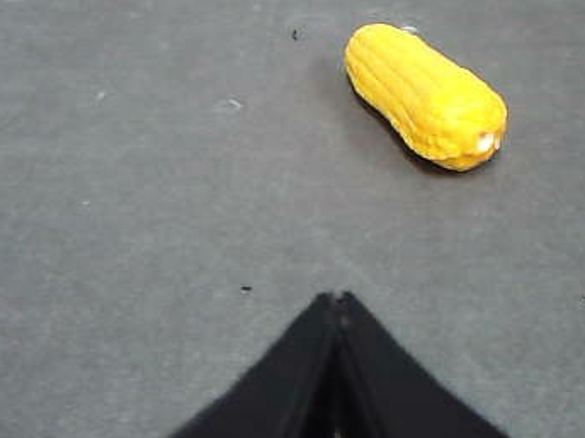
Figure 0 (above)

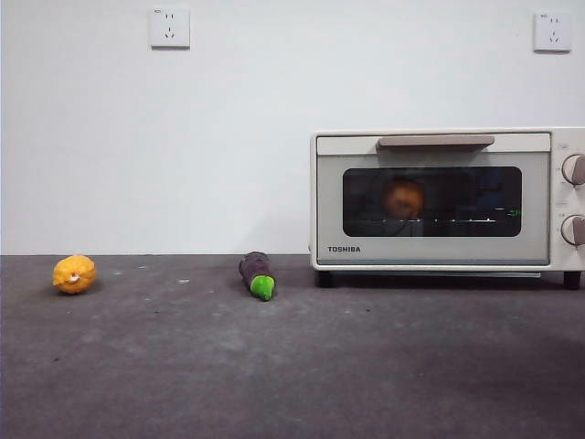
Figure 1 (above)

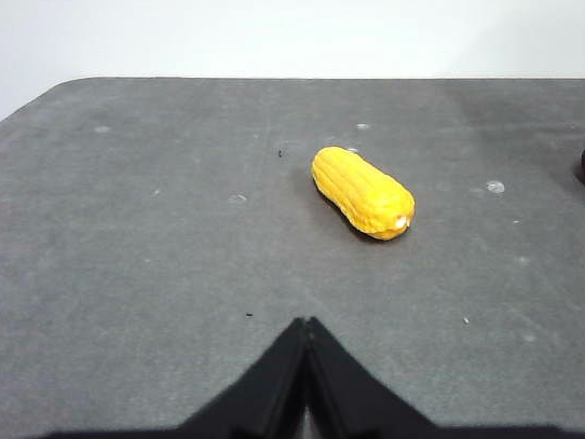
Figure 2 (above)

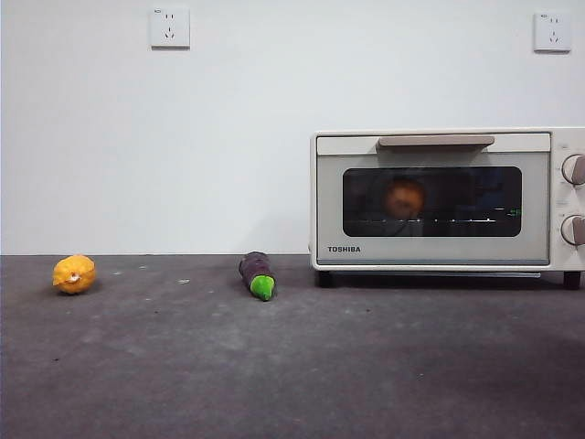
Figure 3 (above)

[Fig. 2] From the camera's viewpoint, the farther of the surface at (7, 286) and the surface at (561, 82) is the surface at (561, 82).
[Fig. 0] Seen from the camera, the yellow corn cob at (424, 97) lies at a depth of 0.36m.
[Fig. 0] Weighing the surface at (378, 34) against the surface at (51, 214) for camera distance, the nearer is the surface at (51, 214).
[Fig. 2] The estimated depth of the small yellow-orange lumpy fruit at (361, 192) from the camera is 0.37m.
